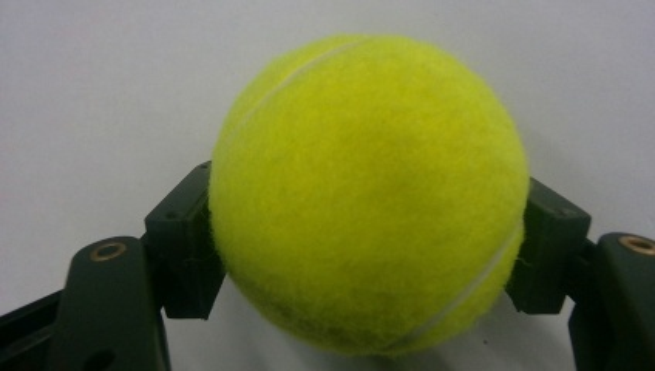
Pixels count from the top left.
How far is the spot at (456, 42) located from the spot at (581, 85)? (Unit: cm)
4.3 cm.
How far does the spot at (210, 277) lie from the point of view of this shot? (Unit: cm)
8.1 cm.
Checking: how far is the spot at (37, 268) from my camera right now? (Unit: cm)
11.8 cm.
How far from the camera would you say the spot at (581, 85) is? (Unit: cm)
11.0 cm.
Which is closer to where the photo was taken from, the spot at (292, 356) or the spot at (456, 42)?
The spot at (292, 356).
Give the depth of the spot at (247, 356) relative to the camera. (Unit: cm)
10.1 cm.
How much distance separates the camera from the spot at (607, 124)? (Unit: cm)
10.5 cm.
